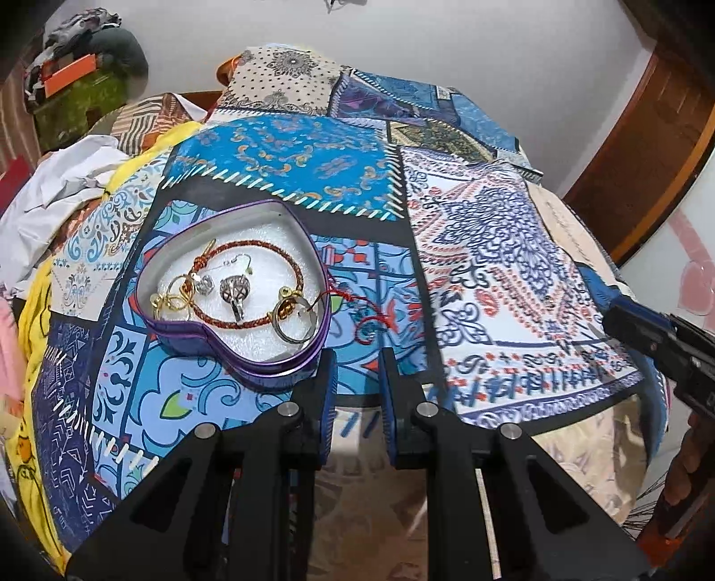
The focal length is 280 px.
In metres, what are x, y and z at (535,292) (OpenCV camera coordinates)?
(0.120, 0.003, 0.160)

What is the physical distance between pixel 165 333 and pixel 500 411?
0.497ft

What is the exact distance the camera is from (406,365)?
131 millimetres

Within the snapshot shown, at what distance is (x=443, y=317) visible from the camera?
13.7 cm

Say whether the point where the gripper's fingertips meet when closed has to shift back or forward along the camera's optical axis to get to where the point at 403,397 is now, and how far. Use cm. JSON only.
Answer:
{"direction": "back", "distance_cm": 4.5}

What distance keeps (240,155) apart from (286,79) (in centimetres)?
36.2

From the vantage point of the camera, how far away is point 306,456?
6.4 centimetres

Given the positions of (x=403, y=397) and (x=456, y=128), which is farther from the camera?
(x=456, y=128)

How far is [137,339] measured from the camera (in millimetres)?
117

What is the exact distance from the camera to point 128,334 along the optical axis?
0.383 ft

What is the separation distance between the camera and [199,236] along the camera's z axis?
0.435 ft

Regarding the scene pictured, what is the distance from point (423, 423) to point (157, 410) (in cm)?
12.4

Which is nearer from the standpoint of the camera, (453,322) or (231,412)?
(231,412)

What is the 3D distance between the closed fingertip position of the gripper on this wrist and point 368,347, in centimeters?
1.9

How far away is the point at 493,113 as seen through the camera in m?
1.266

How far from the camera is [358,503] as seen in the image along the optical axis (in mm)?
85

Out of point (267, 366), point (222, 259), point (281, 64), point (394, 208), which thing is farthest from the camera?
point (281, 64)

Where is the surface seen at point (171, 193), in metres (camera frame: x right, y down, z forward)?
(-0.149, -0.076, 0.173)

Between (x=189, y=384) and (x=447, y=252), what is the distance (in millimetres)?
184

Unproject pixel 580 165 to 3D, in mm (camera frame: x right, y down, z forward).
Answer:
(1763, -974, 1484)

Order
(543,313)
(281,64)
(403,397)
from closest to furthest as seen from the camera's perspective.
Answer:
1. (403,397)
2. (543,313)
3. (281,64)

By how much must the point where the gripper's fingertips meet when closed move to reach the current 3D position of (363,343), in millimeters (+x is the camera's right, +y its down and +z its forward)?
(3, -4, 20)

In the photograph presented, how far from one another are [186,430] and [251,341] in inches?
2.27

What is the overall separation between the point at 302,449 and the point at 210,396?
2.88 inches

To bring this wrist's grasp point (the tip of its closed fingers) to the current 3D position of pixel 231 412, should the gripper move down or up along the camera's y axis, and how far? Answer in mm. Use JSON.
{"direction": "down", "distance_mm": 23}

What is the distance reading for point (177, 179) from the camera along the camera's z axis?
7.16 inches

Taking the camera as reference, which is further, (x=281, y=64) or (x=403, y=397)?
(x=281, y=64)
